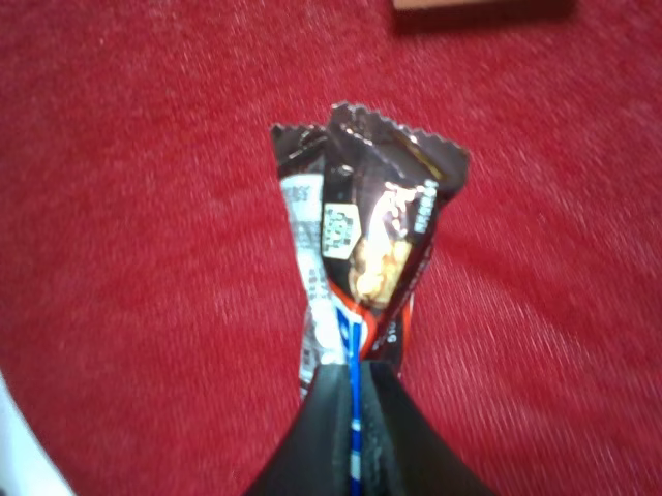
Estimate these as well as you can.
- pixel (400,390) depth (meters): 0.103
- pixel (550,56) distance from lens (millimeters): 225
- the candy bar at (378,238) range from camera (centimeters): 11.5
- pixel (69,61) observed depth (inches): 9.7
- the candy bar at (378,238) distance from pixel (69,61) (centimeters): 18.7
